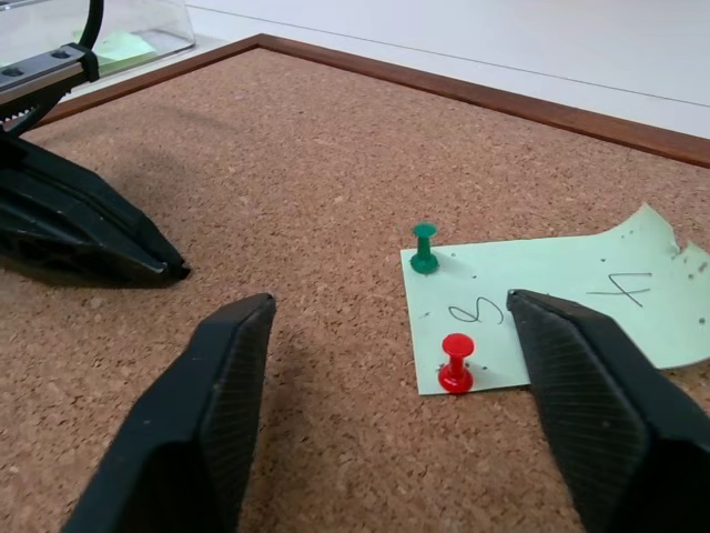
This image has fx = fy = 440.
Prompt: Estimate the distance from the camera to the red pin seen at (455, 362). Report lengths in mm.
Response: 94

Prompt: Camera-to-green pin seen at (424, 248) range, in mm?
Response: 123

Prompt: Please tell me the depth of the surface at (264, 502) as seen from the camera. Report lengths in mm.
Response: 83

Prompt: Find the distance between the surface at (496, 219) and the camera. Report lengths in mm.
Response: 142

